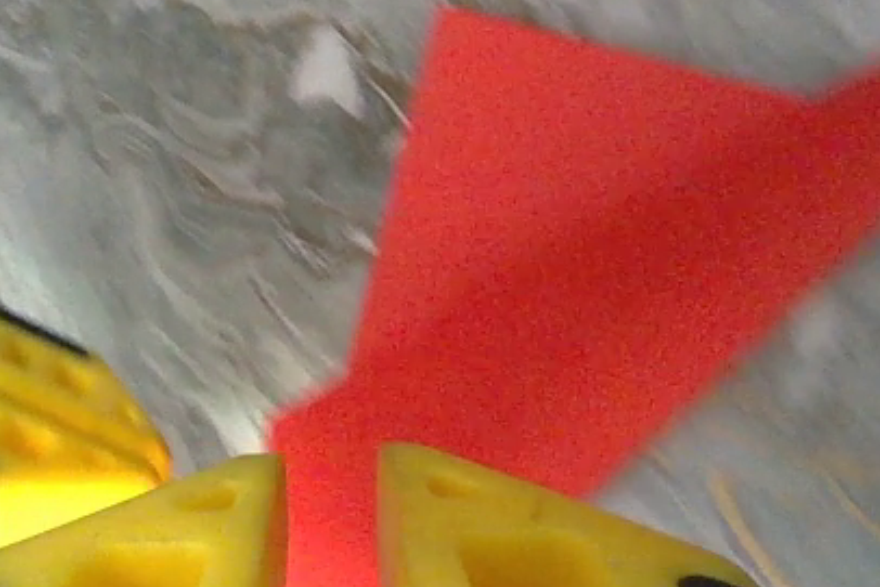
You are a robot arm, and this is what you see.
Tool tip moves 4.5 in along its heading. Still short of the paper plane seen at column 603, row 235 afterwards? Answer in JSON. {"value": false}
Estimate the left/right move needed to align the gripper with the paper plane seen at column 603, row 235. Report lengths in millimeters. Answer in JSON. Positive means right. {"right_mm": 44}
